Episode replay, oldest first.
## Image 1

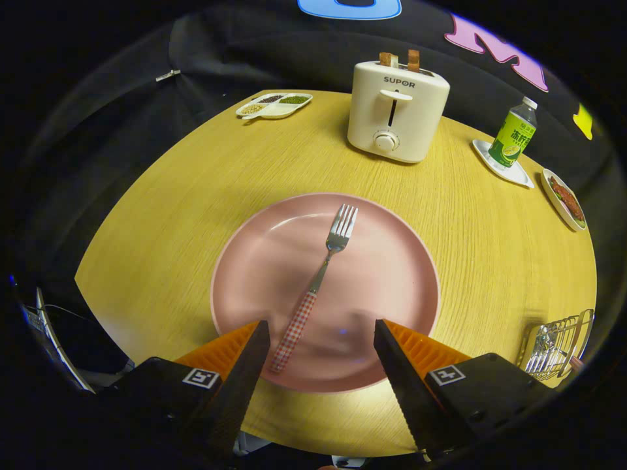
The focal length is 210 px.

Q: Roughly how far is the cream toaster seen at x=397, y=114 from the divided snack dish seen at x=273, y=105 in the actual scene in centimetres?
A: roughly 34.6 cm
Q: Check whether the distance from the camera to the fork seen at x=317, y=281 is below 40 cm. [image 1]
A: yes
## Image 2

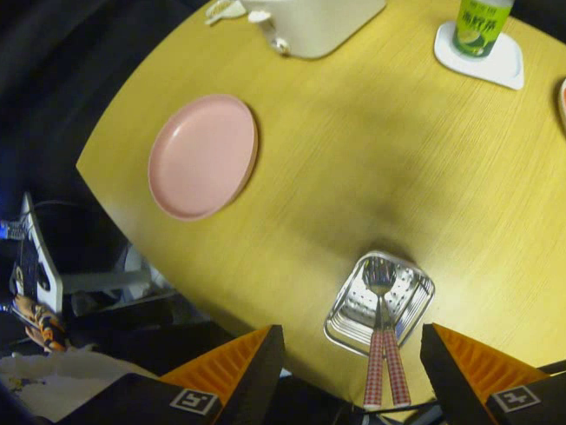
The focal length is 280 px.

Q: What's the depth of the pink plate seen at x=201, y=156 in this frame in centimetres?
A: roughly 42.5 cm
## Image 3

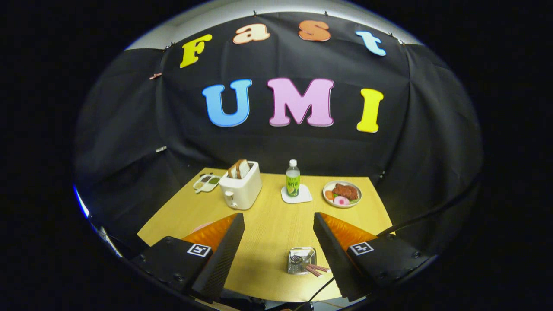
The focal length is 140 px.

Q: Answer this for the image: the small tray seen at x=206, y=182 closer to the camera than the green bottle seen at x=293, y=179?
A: no
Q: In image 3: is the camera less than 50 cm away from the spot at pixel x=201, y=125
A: no
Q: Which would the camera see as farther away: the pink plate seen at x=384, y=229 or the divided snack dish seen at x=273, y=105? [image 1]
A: the divided snack dish
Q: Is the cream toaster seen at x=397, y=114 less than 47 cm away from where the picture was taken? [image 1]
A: yes
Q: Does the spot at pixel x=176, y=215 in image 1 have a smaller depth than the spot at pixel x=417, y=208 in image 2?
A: yes
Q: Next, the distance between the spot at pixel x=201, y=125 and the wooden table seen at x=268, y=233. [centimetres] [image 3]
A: roughly 84.7 cm
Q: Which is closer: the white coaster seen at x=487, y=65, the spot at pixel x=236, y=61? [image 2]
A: the white coaster seen at x=487, y=65
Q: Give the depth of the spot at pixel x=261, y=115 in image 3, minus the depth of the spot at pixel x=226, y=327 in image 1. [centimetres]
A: 58.7 cm
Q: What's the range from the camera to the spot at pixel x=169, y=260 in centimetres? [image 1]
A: roughly 21.6 cm
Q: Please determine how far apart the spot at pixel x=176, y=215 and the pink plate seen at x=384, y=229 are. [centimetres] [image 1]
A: roughly 27.3 cm
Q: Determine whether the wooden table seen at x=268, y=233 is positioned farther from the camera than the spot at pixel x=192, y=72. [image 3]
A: no
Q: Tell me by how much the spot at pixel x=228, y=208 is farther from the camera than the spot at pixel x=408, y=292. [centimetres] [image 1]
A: roughly 7.7 cm
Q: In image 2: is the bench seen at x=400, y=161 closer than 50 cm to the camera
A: yes
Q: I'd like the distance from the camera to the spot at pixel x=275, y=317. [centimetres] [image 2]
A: roughly 35.1 cm
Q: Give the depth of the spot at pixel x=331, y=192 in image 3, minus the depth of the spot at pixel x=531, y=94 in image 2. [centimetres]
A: 40.3 cm
